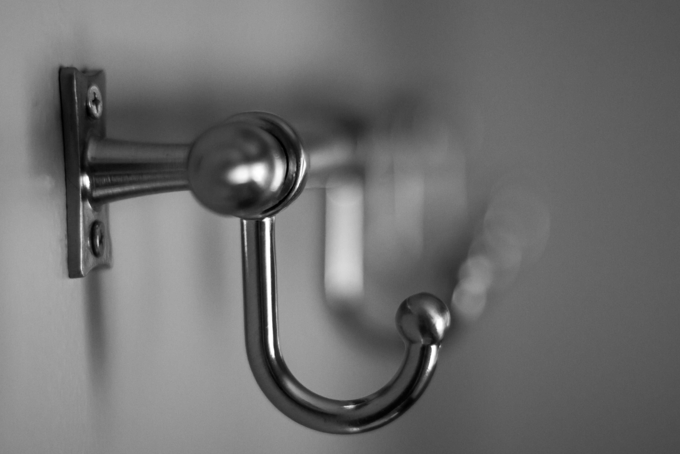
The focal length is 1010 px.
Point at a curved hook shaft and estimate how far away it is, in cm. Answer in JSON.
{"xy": [285, 383], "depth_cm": 22.9}
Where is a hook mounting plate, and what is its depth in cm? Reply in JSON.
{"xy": [76, 175], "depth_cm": 20.9}
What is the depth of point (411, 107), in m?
0.297
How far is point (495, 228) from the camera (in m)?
0.296
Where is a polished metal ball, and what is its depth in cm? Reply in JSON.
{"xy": [237, 170], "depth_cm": 19.2}
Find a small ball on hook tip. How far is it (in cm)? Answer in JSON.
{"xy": [423, 318], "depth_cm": 23.1}
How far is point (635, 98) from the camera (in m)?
0.289
